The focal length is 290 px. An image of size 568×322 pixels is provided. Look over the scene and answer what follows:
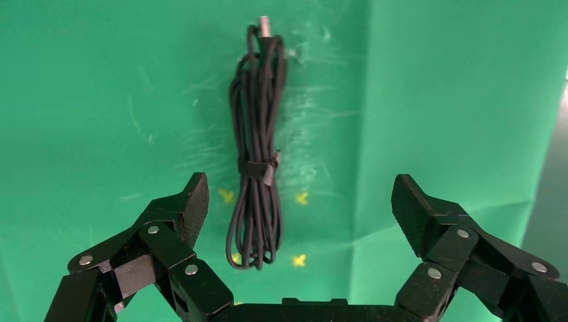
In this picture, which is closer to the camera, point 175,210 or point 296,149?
point 175,210

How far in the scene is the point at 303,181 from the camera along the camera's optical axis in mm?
232

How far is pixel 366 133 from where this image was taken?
22.0 cm

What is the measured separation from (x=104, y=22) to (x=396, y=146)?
23.1cm

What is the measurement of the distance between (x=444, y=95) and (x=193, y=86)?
7.26 inches

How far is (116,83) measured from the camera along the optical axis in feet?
0.710

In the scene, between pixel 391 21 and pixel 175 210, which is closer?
pixel 175 210

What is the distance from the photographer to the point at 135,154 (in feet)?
0.757

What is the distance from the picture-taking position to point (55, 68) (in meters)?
0.215

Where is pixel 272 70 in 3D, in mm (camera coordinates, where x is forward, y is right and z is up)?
(193, -8, 62)

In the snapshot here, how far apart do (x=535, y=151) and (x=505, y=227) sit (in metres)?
0.064

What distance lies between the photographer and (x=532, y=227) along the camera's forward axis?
0.236 m

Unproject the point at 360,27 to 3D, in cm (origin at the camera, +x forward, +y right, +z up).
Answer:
(20.1, 5.2, 9.5)

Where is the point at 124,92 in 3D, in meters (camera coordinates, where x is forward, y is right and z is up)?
(0.218, -0.121, 0.054)

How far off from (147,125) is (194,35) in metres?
0.076

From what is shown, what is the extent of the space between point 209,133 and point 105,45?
9.6 cm

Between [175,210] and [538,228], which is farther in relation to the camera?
[538,228]

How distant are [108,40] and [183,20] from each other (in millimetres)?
58

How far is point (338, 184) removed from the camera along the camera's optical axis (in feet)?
0.760

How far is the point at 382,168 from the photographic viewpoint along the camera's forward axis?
0.227 metres

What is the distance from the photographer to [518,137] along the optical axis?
0.714ft
